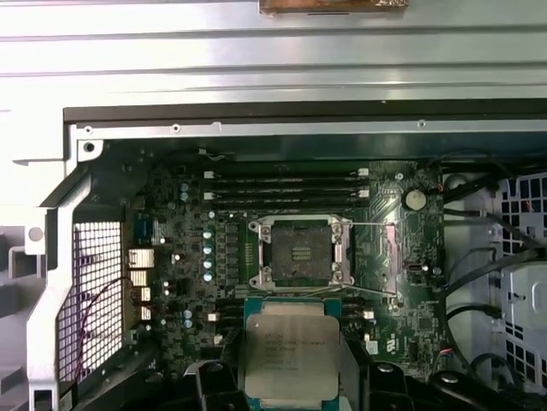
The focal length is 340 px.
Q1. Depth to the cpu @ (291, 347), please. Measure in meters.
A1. 0.154

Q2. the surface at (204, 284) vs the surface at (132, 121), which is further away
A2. surface at (204, 284)

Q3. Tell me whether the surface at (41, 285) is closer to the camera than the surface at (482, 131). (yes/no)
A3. no

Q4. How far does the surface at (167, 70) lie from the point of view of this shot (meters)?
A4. 0.360

